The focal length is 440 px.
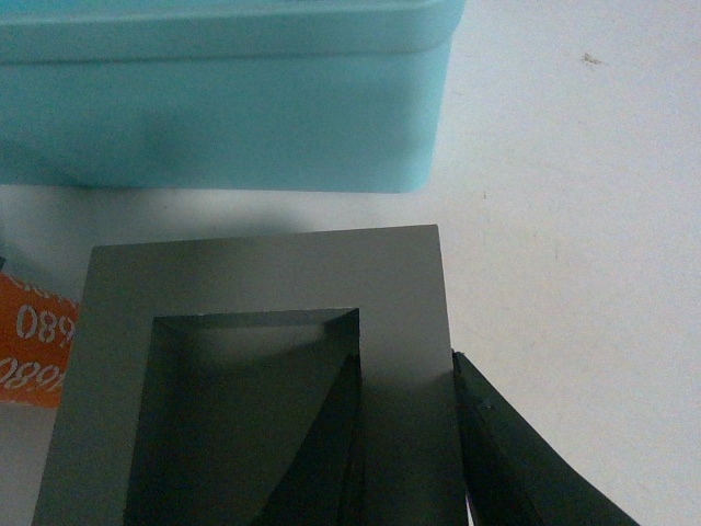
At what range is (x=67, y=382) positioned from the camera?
3.84 inches

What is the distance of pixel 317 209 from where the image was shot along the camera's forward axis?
0.688 ft

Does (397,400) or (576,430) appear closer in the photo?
(397,400)

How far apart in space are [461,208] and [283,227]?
0.084 m

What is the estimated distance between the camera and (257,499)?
0.319ft

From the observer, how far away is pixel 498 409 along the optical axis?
0.258ft

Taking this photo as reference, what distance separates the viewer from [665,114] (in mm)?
200

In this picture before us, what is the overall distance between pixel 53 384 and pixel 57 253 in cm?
7.8

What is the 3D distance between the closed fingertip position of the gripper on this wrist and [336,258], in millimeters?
27

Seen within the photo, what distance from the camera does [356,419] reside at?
0.258 feet

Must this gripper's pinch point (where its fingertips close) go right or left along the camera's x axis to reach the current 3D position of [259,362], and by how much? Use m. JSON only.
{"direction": "left", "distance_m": 0.030}

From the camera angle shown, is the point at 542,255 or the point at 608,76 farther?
the point at 608,76

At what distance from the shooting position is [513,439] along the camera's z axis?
0.071 m

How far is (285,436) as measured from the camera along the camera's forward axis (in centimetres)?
10.1

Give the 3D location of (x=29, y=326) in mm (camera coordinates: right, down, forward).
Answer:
(-121, 22, 162)

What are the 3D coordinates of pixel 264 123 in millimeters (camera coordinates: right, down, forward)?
(-31, -53, 158)

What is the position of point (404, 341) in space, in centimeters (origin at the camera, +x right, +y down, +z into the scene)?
(1.1, 1.5, 9.2)

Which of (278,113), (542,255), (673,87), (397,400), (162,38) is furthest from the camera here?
(673,87)

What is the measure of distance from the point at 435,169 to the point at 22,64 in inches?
6.37

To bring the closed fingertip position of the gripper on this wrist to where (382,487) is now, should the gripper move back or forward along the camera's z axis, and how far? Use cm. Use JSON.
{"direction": "back", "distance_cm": 1.8}

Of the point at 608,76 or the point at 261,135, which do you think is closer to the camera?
the point at 261,135

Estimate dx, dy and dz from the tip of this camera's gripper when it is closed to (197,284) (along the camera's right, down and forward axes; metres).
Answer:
(-0.043, -0.019, 0.001)

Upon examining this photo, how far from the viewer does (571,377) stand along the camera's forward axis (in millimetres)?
165

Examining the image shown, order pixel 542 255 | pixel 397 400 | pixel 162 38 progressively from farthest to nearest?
pixel 542 255 → pixel 162 38 → pixel 397 400

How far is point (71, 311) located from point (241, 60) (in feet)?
0.455

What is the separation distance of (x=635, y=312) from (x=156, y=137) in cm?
20.3

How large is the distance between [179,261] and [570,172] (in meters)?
0.173
